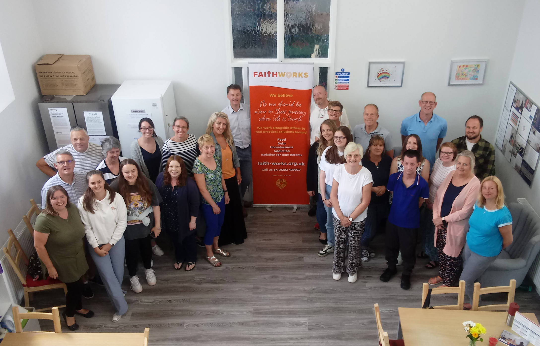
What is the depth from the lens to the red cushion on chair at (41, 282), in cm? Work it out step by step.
Edges: (26, 282), (61, 282)
Actual size across the line of sight ≈ 33.2 cm
Size in the image = 61 - 26 = 35 px
Focal length ≈ 420 px
Distance from the camera = focal length × actual size / size in the image = 420 × 33.2 / 35 = 398.4 cm
